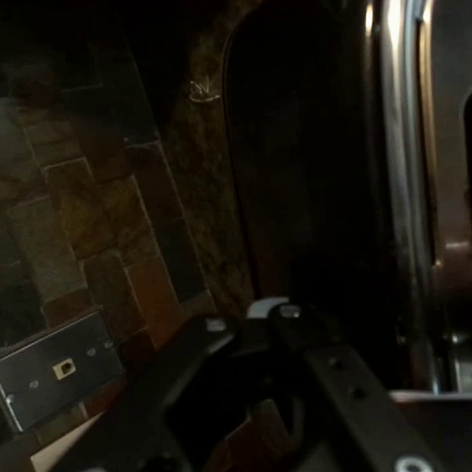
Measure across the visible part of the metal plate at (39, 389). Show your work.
True size ≈ 7.7 cm
Edge pixels: (41, 337), (73, 403)
Size in the image = sqrt((73 - 41)^2 + (403 - 337)^2) = 73 px
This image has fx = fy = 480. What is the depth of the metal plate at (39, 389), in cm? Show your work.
Depth = focal length * true size / size in the image = 480 * 7.7 / 73 = 50.6 cm
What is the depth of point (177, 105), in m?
0.537
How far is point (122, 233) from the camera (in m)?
0.544
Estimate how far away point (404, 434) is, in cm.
7.5
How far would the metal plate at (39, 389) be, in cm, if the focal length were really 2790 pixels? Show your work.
Depth = focal length * true size / size in the image = 2790 * 7.7 / 73 = 294.3 cm
